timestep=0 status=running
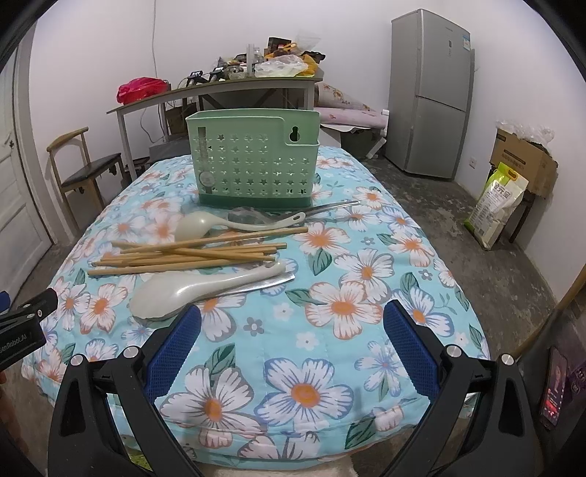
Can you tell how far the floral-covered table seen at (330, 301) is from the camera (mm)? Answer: 203mm.
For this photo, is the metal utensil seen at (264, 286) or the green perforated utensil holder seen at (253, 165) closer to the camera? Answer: The metal utensil.
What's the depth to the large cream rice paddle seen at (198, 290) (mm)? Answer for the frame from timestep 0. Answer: 197mm.
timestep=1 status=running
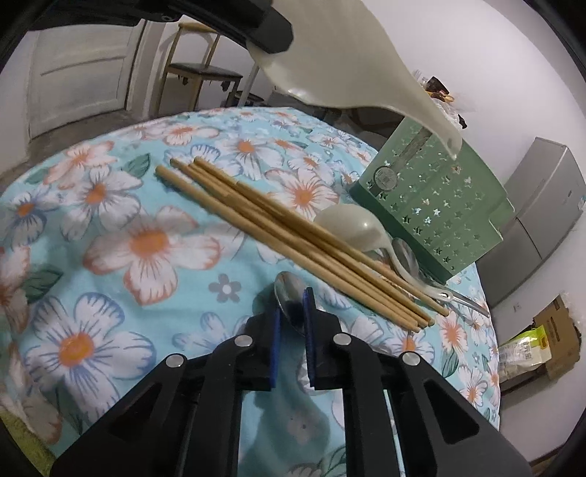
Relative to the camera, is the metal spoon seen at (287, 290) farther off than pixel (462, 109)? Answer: No.
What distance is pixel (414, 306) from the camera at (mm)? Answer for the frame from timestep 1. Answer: 163mm.
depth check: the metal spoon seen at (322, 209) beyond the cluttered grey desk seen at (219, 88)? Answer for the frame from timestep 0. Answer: No.
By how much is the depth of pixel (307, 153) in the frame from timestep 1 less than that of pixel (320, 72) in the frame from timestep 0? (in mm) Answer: 1436mm.
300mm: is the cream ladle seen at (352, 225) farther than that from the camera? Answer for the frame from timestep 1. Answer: No.
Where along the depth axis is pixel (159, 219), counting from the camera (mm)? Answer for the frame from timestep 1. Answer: 121mm.
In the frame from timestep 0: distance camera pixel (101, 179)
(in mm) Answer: 1280mm.
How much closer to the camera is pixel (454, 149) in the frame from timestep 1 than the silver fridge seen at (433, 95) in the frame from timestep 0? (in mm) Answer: 1179mm.
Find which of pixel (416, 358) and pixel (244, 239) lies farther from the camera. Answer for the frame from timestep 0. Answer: Pixel (244, 239).
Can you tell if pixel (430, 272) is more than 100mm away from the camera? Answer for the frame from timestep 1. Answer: Yes.
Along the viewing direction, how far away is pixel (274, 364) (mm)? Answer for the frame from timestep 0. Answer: 154mm.
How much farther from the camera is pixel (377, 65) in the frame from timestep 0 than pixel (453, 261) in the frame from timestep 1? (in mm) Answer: 1404mm.
